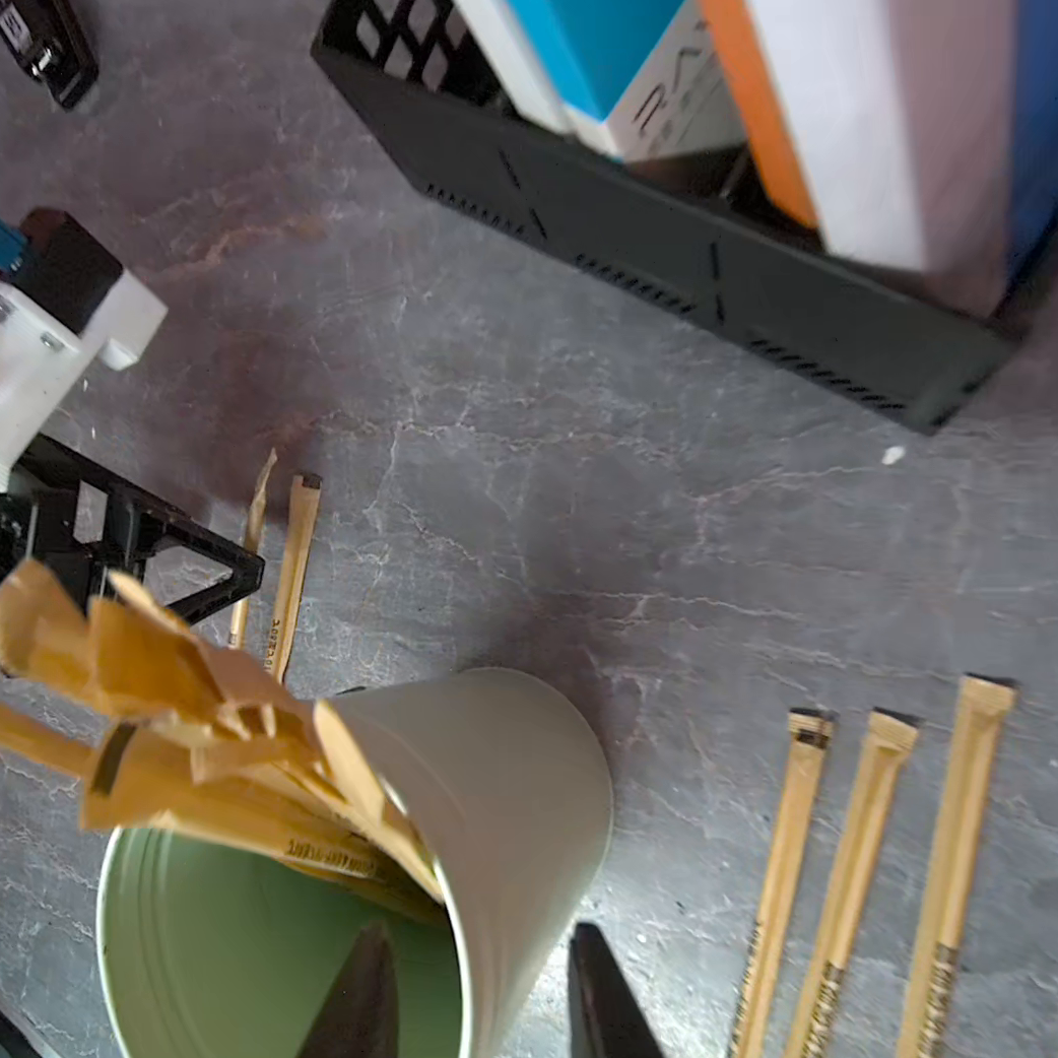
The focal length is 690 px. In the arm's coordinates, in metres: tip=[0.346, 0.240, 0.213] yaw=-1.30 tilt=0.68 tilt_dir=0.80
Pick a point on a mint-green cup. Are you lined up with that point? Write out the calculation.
Mint-green cup: pixel (224, 937)
Where the gripper would land if lowered vertically: (675, 768)
Offset right in the picture ~ -0.120 m
Offset up in the picture ~ -0.038 m
Picture right, in the arm's axes = (cos(yaw), sin(yaw)) = (cos(-1.30), sin(-1.30)) = (0.267, -0.964)
Picture up, in the arm's axes = (-sin(yaw), cos(yaw)) = (0.964, 0.267)
Move = offset right * picture right + offset up * picture up = -0.120 * (0.267, -0.964) + (-0.038) * (0.964, 0.267) = (-0.069, 0.106) m
Target = tip + move = (0.346, 0.240) + (-0.069, 0.106) = (0.277, 0.346) m
Distance to move = sqrt((-0.069)**2 + 0.106**2) = 0.126 m
Lined up (within 0.02 m)? 0.126 >= 0.02, so no
